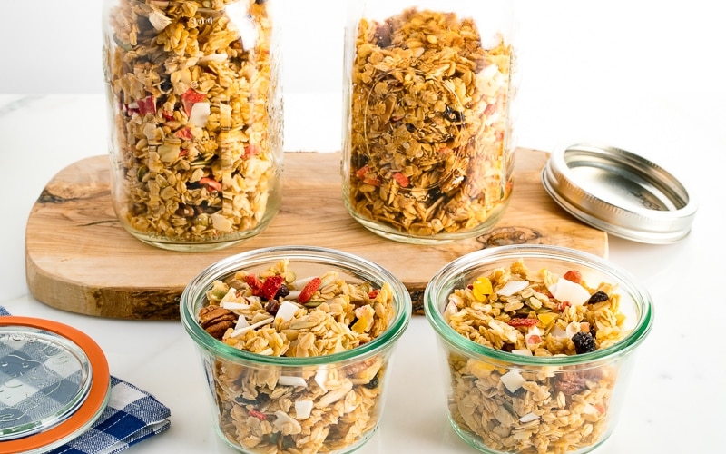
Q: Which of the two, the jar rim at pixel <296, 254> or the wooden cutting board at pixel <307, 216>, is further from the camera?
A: The wooden cutting board.
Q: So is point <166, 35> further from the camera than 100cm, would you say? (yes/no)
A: No.
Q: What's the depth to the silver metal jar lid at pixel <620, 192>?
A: 91.5cm.
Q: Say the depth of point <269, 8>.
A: 79.8cm.
